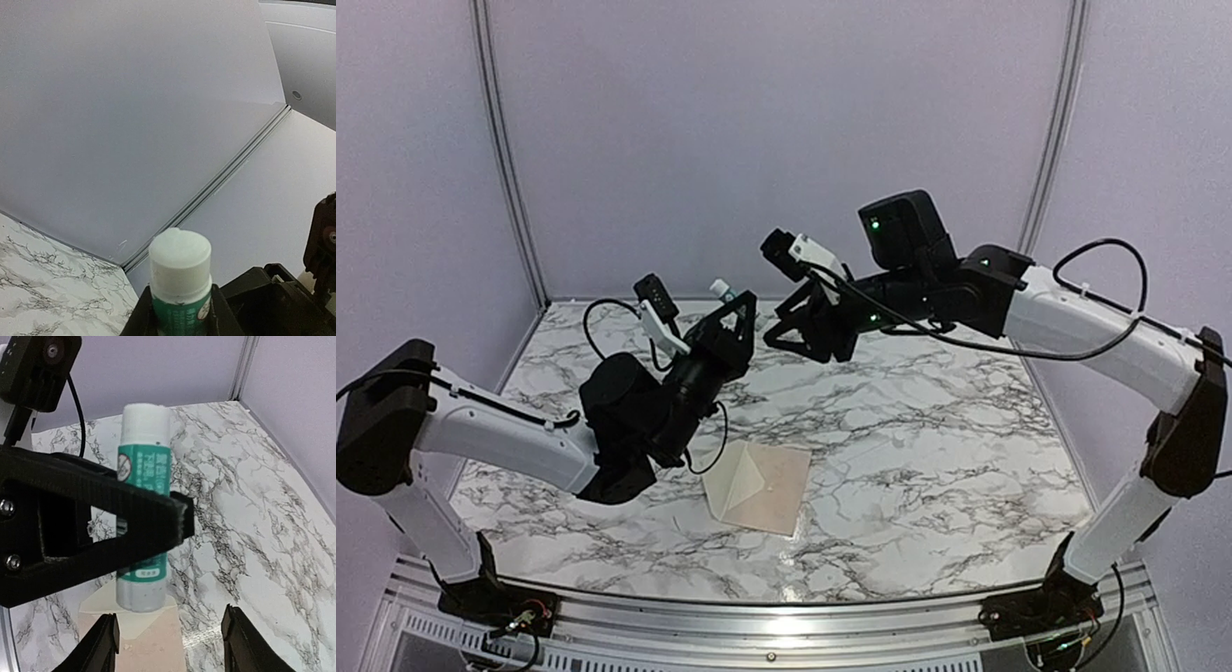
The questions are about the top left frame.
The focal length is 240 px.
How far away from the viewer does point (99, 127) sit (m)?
Around 0.562 meters.
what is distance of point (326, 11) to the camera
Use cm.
Around 123.0 centimeters.
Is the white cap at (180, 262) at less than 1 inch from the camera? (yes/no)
No.
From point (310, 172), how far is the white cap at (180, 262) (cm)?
Around 82.0 centimeters.
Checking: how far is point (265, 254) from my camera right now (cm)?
Around 65.6 centimeters.
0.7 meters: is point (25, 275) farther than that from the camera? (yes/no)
No.
